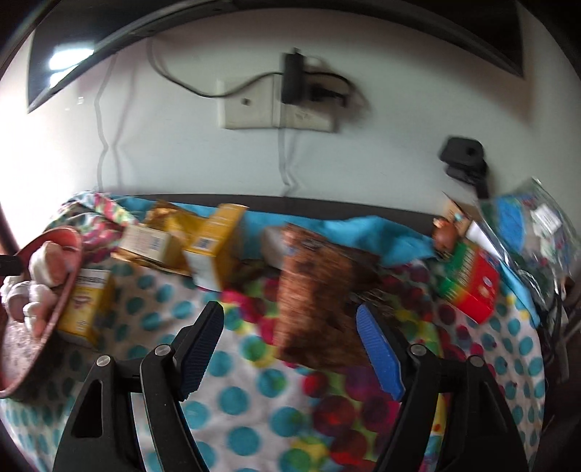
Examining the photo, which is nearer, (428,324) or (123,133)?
(428,324)

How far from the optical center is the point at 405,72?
218mm

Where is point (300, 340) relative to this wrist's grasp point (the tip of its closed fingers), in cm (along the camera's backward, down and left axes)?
(-0.4, 2.4, -0.6)

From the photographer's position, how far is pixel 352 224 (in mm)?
273

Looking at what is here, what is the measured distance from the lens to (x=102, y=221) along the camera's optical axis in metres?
0.29

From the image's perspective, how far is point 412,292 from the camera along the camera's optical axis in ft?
0.67

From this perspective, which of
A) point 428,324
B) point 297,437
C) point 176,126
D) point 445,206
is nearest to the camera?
point 297,437

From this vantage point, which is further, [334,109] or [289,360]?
[334,109]

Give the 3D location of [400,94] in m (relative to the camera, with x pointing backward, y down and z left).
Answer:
(-0.244, -0.223, -0.164)

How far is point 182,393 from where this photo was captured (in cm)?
5.7

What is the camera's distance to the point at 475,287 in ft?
0.58

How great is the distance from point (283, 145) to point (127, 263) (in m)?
0.28

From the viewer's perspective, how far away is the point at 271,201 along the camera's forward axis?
14.10 inches

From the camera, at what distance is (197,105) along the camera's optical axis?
0.924ft

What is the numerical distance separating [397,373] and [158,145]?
44.2 centimetres

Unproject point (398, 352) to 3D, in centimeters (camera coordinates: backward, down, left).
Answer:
(-6.9, 4.0, -4.1)

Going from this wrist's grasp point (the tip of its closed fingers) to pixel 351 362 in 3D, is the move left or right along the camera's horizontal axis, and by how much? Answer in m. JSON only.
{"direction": "right", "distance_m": 0.045}

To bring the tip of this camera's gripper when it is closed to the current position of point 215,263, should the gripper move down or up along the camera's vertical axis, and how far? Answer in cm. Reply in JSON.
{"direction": "up", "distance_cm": 2.1}

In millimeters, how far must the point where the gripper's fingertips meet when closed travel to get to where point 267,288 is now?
90

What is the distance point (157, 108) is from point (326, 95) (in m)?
0.28

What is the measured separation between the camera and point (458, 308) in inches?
7.40

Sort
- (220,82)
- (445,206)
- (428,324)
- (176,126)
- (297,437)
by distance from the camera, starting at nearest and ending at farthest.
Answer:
1. (297,437)
2. (428,324)
3. (220,82)
4. (176,126)
5. (445,206)

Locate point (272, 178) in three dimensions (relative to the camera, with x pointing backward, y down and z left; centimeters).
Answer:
(-35.7, -11.2, 2.8)

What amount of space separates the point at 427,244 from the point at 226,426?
0.977 feet

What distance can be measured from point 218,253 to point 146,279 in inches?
4.19

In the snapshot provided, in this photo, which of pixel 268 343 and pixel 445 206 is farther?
pixel 445 206

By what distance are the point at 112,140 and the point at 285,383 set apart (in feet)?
1.68
